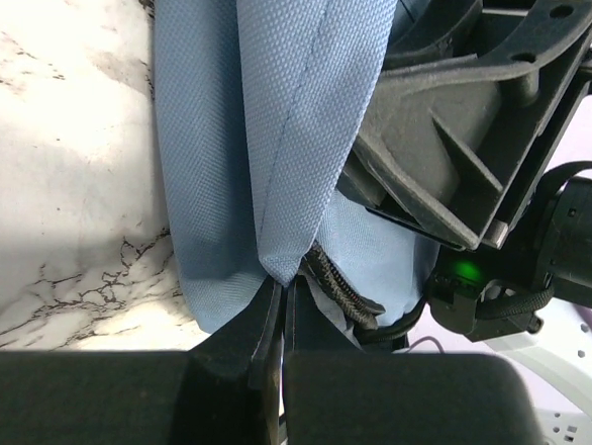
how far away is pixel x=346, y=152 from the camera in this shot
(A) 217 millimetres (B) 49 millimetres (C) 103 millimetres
C
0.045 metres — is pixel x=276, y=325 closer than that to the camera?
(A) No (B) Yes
A
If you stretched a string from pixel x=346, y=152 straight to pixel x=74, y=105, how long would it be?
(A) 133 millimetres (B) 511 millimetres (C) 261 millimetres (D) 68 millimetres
D
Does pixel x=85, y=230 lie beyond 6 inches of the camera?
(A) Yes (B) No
B
